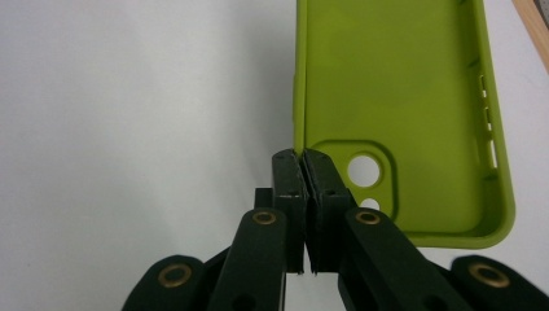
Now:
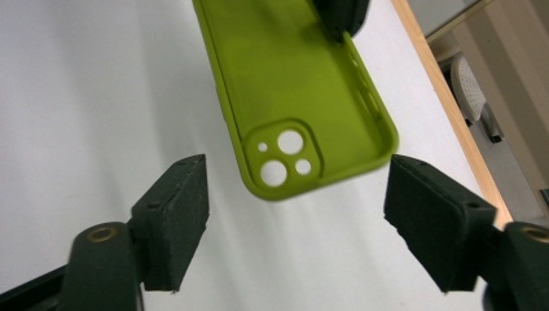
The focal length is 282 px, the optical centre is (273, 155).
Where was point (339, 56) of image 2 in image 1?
moved
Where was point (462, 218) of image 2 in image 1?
on the gripper
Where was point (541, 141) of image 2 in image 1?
out of view
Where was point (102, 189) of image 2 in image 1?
[61, 124]
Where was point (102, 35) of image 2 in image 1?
out of view
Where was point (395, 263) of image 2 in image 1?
hidden
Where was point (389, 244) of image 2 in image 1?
hidden
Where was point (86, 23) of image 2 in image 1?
out of view
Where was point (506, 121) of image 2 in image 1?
out of view
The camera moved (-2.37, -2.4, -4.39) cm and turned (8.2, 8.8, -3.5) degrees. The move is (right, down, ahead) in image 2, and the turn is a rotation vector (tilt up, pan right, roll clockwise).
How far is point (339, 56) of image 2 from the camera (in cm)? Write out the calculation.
In image 1: it moved, so can't triangulate
Estimated depth ≈ 15.7 cm
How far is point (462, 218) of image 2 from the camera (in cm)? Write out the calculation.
In image 1: it moves with the camera, so can't triangulate
Estimated depth ≈ 6.7 cm
